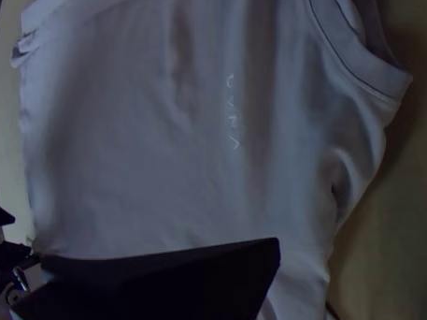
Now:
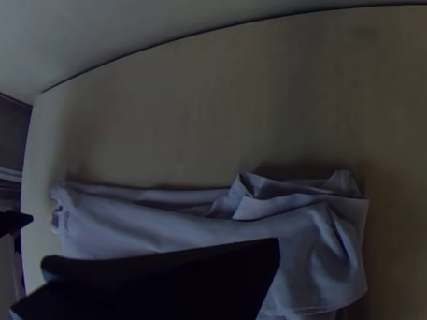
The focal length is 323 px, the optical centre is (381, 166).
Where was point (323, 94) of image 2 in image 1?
out of view
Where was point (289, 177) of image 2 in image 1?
out of view
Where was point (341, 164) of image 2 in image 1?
out of view
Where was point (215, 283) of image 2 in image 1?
on the gripper
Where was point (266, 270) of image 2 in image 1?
on the gripper
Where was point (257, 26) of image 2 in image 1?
out of view
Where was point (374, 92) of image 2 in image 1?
out of view
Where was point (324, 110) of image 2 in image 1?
out of view
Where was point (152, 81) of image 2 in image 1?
out of view
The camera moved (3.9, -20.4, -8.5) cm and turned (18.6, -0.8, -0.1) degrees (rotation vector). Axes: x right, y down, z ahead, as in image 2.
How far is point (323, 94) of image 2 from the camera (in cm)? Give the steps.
Match in image 1: out of view, so can't triangulate
Depth ≈ 36.3 cm
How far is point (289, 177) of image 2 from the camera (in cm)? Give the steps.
Match in image 1: out of view, so can't triangulate
Depth ≈ 34.9 cm
